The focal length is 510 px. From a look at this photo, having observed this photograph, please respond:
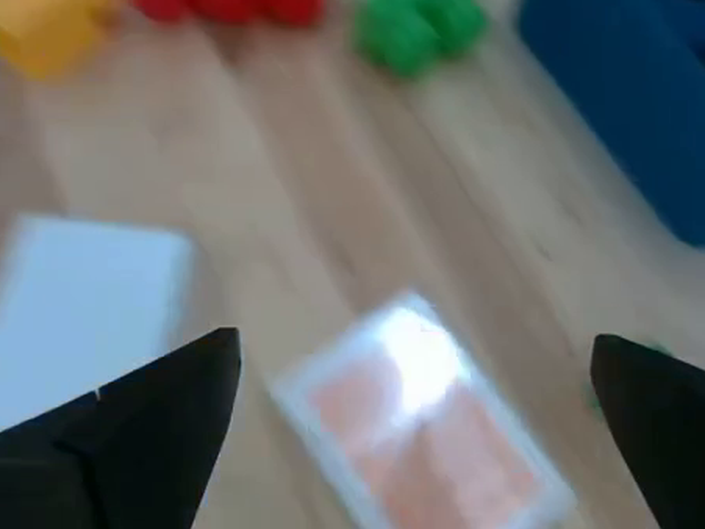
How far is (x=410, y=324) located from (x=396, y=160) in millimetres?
87

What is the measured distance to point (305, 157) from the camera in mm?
238

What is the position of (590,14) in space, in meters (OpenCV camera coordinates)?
(0.109, -0.115, 0.230)

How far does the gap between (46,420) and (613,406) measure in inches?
3.77

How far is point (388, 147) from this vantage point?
245 mm

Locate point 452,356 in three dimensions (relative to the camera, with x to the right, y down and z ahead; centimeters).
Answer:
(3.8, 3.4, 19.2)

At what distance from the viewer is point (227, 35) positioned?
259 mm

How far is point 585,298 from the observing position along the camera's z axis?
22.7cm

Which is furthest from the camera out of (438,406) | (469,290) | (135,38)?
(135,38)

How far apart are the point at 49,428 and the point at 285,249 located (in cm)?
15.7

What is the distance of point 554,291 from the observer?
0.745 ft

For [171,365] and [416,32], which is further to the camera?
[416,32]

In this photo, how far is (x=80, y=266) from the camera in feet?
0.617

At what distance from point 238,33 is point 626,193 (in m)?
0.211

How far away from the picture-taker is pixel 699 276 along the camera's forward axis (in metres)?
0.238

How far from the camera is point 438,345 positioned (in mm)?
193

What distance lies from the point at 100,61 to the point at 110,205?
77mm

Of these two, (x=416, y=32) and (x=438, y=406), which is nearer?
(x=438, y=406)

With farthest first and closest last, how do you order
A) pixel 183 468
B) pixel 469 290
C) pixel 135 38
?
1. pixel 135 38
2. pixel 469 290
3. pixel 183 468

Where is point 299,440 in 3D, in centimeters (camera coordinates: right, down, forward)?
(-2.0, 6.6, 19.3)

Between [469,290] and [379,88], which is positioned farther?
[379,88]

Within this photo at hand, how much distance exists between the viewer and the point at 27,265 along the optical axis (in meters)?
0.186

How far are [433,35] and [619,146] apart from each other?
0.353 feet
